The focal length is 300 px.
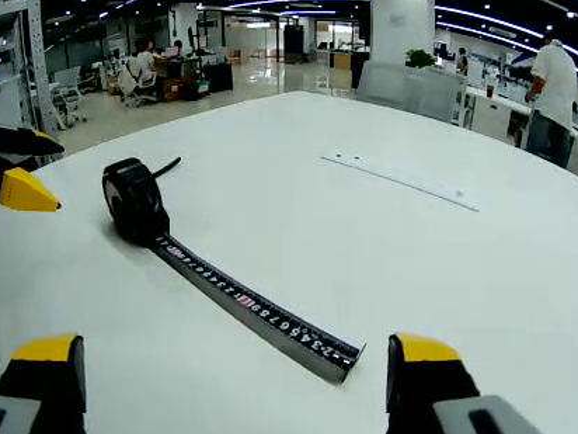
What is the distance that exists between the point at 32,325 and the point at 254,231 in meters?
0.256

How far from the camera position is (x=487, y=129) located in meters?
2.694

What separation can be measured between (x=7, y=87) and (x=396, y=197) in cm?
134.1

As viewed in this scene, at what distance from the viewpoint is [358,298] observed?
0.842 feet

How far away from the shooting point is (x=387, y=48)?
4809 mm

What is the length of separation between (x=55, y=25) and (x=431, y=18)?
7580 millimetres

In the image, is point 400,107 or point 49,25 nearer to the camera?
point 400,107

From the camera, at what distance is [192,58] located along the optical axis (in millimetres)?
4494

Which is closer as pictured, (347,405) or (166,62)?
(347,405)

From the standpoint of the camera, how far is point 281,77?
507.9 cm

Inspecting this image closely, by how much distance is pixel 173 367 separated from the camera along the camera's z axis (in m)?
0.184

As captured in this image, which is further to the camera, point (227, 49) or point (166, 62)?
point (227, 49)

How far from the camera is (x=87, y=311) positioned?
210mm

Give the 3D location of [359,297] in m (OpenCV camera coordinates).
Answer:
(0.065, 0.072, 0.258)

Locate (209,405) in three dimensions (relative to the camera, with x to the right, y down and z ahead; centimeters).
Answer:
(-4.7, 12.6, 16.4)

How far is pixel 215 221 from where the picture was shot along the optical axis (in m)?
0.344

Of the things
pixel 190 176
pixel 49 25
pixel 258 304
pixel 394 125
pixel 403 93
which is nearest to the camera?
pixel 258 304

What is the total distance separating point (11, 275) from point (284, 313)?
30.1cm

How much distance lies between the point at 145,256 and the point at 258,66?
5831 millimetres

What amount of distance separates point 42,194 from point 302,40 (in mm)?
6030

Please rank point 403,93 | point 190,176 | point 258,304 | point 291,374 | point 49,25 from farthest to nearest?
point 49,25
point 403,93
point 190,176
point 258,304
point 291,374

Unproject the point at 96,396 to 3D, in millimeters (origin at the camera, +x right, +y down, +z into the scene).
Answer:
(-128, 132, 148)

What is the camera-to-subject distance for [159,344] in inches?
7.80
